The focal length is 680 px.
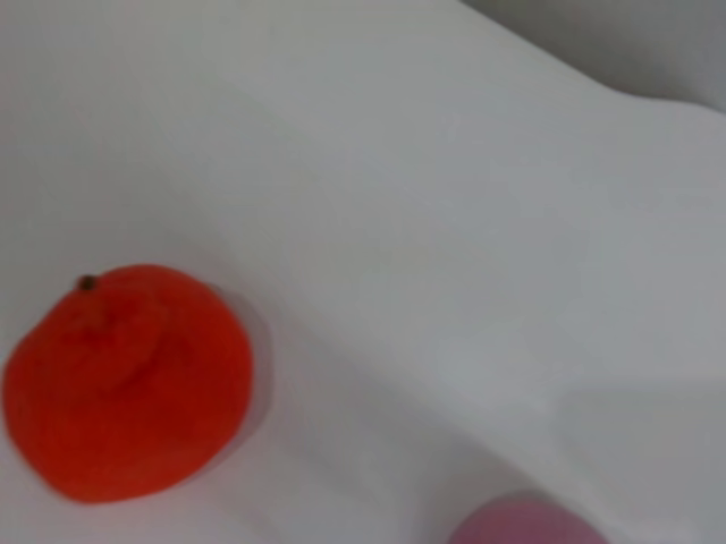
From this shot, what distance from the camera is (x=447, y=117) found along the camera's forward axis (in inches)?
14.95

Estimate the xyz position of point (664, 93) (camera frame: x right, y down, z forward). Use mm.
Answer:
(173, -107, 410)

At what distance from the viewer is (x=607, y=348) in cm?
33.6

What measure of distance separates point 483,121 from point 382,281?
113mm

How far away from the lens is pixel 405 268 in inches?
13.50

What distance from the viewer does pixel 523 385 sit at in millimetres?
325

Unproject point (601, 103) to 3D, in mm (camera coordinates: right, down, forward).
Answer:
(131, -97, 393)

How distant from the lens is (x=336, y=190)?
35.5 cm

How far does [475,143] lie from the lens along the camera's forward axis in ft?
1.230

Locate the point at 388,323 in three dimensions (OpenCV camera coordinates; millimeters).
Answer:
(9, 24, 331)

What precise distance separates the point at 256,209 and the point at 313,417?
4.29 inches

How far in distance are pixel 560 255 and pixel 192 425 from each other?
198mm

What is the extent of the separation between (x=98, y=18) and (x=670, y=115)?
324mm

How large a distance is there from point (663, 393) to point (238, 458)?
0.200m

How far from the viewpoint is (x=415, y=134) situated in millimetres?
373

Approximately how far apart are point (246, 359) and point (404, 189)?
12.1 cm

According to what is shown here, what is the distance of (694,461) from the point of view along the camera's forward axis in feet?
1.041

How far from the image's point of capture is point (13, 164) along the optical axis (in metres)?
0.345
